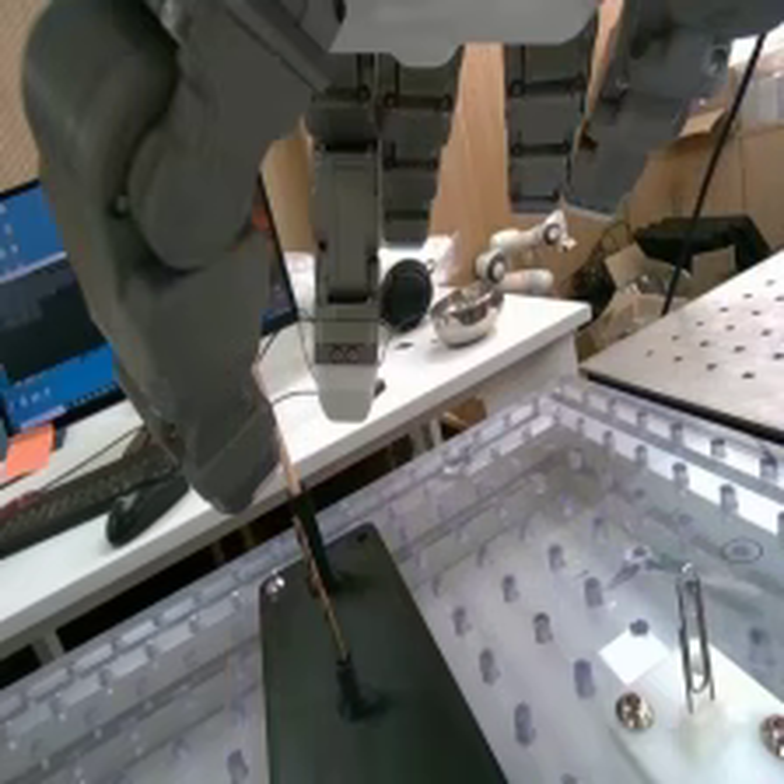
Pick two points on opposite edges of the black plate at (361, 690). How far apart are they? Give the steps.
Physical size ≈ 6.7 cm
Endpoints: (268, 738), (436, 652)
Size in the image = √((436 − 268)² + (738 − 652)²) = 189 px
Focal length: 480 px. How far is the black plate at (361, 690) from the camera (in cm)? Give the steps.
Distance = focal length × physical size / size in the image = 480 × 6.7 / 189 = 17.0 cm
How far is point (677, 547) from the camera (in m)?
0.197
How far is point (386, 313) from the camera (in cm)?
92.7
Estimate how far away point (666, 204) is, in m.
2.725
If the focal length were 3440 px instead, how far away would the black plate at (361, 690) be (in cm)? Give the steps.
Distance = focal length × physical size / size in the image = 3440 × 6.7 / 189 = 121.9 cm
